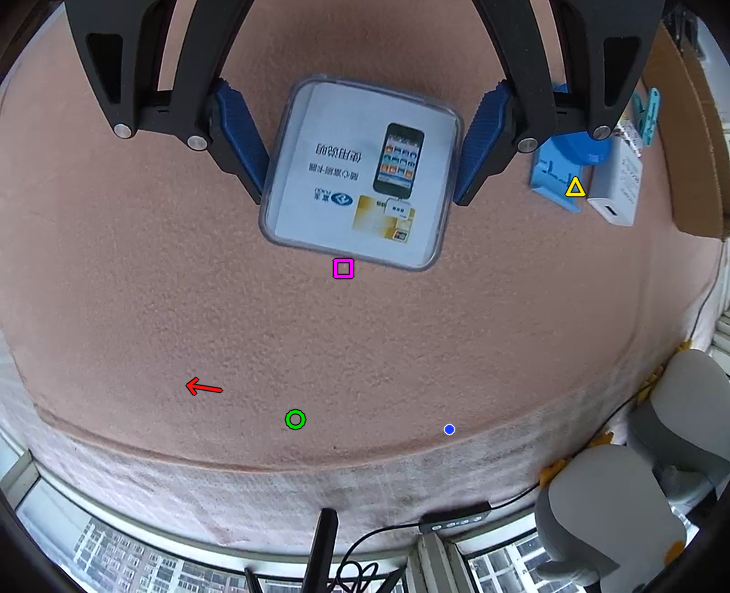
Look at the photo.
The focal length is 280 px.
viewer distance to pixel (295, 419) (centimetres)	14.3
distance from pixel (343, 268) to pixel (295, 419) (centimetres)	9.2
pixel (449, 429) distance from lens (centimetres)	15.3
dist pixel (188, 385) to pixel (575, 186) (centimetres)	25.6
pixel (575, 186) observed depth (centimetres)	12.4
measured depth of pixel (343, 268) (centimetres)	12.8
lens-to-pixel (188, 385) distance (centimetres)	13.5
